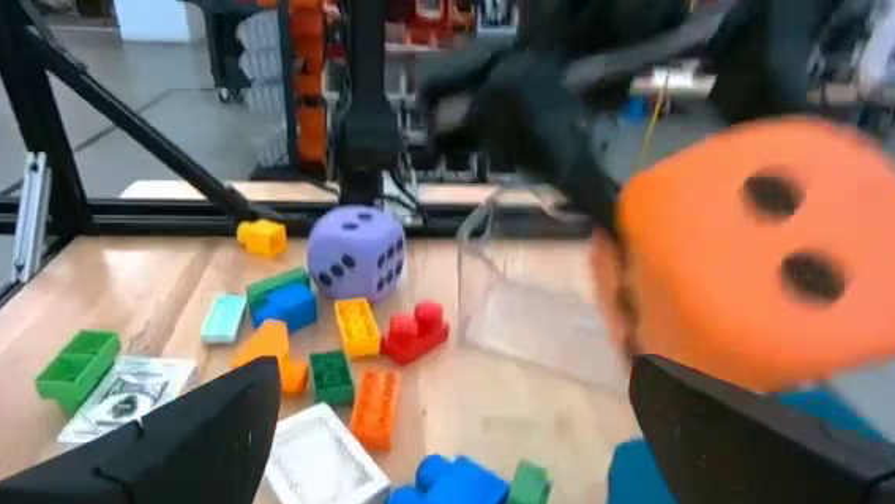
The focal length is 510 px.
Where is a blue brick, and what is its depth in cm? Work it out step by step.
Pixel: (288, 305)
Opposite edges: (275, 291), (294, 331)
Size in pixels = sqrt((294 - 275)^2 + (331 - 291)^2) = 44 px
Real size ≈ 4.3 cm
Distance = focal length * real size / size in pixels = 510 * 4.3 / 44 = 49.8 cm
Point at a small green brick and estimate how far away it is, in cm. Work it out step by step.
Pixel: (531, 484)
Opposite edges: (508, 492), (546, 502)
Size in pixels = sqrt((546 - 508)^2 + (502 - 492)^2) = 39 px
Real size ≈ 2.4 cm
Distance = focal length * real size / size in pixels = 510 * 2.4 / 39 = 31.4 cm
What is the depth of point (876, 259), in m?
0.145
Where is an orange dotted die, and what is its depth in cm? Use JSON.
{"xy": [761, 220], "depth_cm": 15.3}
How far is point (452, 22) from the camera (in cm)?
197.1
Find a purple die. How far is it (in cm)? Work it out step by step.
Pixel: (359, 237)
Opposite edges: (308, 253), (404, 253)
Size in pixels = 404 - 308 = 96 px
Real size ≈ 10.1 cm
Distance = focal length * real size / size in pixels = 510 * 10.1 / 96 = 53.7 cm
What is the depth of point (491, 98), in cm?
20.1
